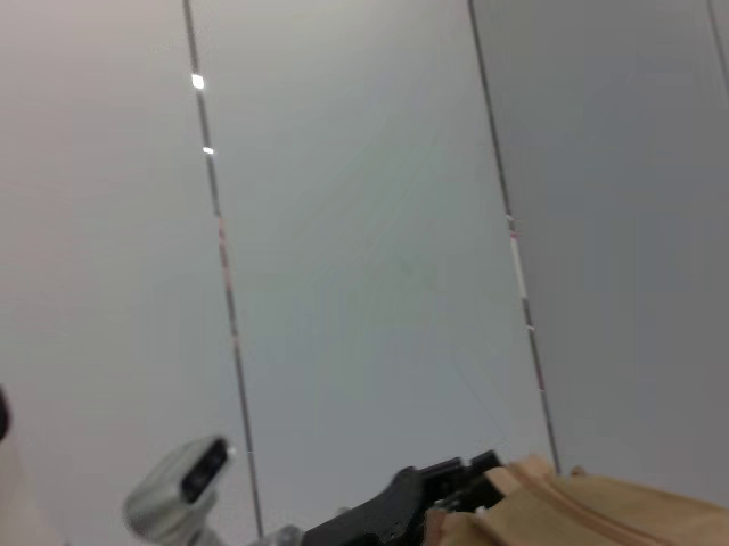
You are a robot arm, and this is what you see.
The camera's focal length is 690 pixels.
- So is the spot at pixel [299, 449] further from the camera than 400 millimeters, would you say? Write 1 for yes and 0 for no.
= 1
- Estimate the distance between the camera and the spot at pixel [485, 203]. (Unit: millimetres) A rough figure will do.
= 1014
- What depth would a depth sensor at the camera report for the spot at pixel [485, 82]? (Unit: millimetres) A rough figure will do.
= 1070
- Determine whether the spot at pixel [47, 489] or the spot at pixel [553, 127] is closer to the camera.
= spot at pixel [47, 489]
- What is the depth value of the spot at pixel [517, 18]? (Unit: millimetres) A rough figure will do.
= 1039
- how far between the spot at pixel [485, 82] and the spot at pixel [299, 449]
(Unit: millimetres) A rough figure will do.
= 616
